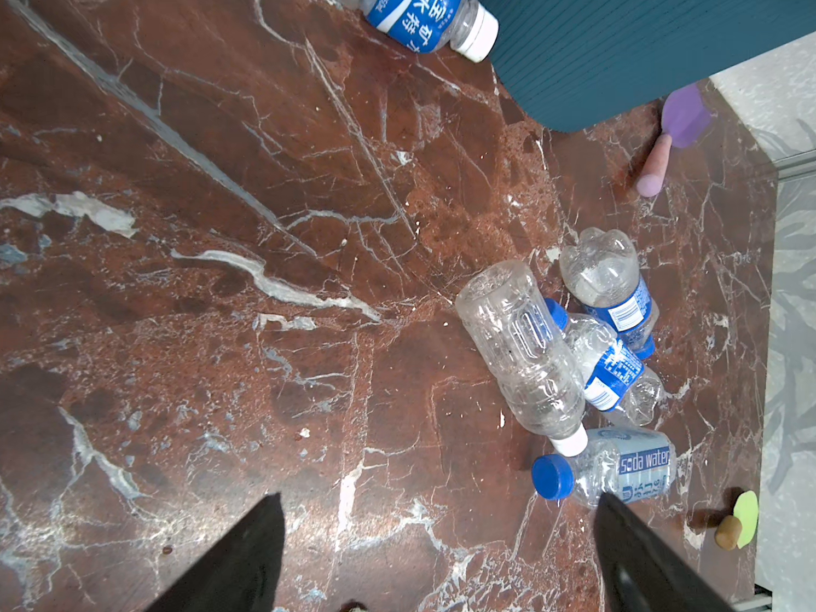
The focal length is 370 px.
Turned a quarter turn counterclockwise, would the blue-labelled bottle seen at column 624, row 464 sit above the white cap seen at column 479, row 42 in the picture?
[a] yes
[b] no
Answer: [a]
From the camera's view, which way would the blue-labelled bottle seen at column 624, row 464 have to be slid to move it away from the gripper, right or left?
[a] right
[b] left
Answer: [a]
